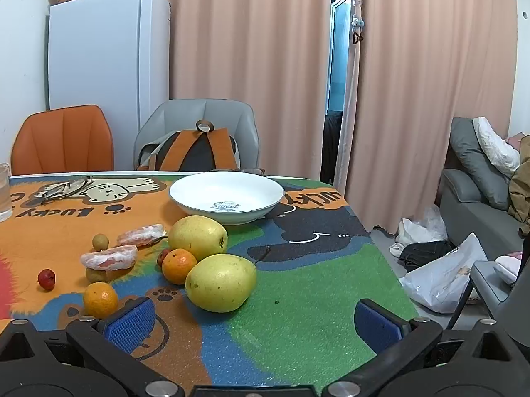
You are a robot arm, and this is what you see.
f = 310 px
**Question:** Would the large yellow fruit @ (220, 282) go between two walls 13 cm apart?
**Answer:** yes

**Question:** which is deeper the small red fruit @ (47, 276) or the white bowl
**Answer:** the white bowl

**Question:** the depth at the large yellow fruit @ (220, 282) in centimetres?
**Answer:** 29 cm

